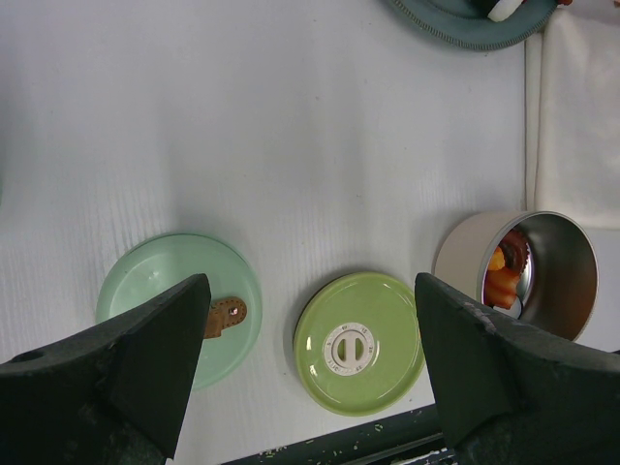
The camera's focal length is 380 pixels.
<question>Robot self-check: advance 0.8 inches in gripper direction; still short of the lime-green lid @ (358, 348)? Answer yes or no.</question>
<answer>Yes</answer>
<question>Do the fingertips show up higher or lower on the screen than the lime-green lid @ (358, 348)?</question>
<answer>Higher</answer>
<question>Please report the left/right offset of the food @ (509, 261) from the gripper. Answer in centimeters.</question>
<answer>17.4 centimeters right</answer>
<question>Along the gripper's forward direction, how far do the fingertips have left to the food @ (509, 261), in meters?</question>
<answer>~0.110 meters</answer>
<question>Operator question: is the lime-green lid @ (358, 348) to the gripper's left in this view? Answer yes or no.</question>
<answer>No</answer>
